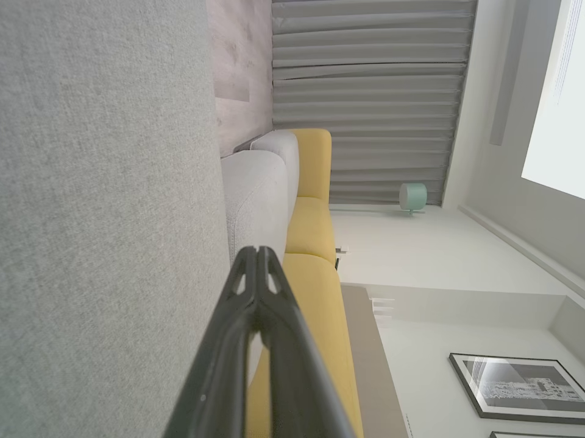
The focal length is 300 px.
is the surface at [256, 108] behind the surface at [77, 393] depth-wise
Yes.
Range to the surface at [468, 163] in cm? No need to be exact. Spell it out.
Three hundred fifty-three centimetres.
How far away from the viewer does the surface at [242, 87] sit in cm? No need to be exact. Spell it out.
One hundred ninety-seven centimetres.
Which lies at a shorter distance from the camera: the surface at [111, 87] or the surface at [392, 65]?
The surface at [111, 87].
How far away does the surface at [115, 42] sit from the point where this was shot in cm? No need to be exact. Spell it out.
Sixteen centimetres.
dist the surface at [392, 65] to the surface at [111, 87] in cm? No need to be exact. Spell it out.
Three hundred sixty-six centimetres.
